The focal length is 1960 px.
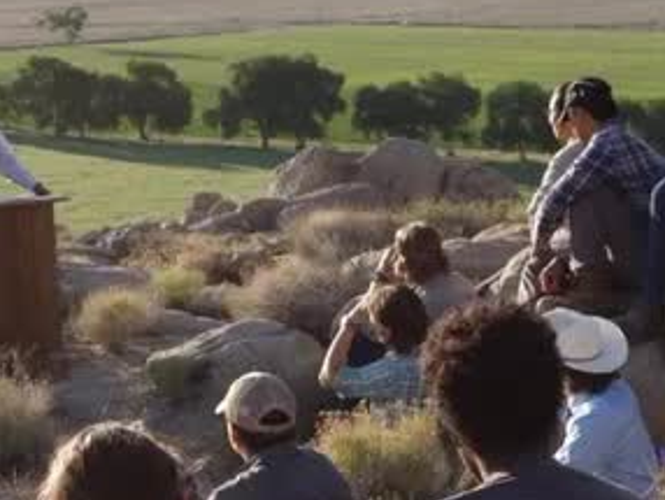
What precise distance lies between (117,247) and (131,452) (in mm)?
19670

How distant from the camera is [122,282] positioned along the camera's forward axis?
18.1 meters

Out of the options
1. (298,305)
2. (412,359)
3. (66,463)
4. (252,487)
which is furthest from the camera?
(298,305)

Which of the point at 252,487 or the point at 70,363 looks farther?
the point at 70,363

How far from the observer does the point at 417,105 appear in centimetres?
5065

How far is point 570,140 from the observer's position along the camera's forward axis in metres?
9.63

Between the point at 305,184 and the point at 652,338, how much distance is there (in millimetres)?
17201

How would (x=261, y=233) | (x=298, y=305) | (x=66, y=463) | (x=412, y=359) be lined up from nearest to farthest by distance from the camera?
(x=66, y=463) < (x=412, y=359) < (x=298, y=305) < (x=261, y=233)

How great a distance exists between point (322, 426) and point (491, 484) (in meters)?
7.07

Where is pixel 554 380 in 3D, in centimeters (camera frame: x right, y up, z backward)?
(44, -26, -385)

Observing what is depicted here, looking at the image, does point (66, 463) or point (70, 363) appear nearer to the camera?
point (66, 463)

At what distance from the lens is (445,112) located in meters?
50.3

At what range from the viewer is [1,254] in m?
12.5

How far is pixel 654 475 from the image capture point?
246 inches

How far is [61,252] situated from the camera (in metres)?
22.2

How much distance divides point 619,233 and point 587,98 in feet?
2.34

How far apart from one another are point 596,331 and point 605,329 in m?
0.03

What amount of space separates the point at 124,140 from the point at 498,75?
85.1ft

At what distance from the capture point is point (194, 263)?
1945cm

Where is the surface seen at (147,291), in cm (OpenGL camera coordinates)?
(-161, -36, -1705)

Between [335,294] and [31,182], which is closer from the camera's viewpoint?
[31,182]

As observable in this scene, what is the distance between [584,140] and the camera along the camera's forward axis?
373 inches

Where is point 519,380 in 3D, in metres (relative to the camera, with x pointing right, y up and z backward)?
(0.36, -0.25, -3.82)
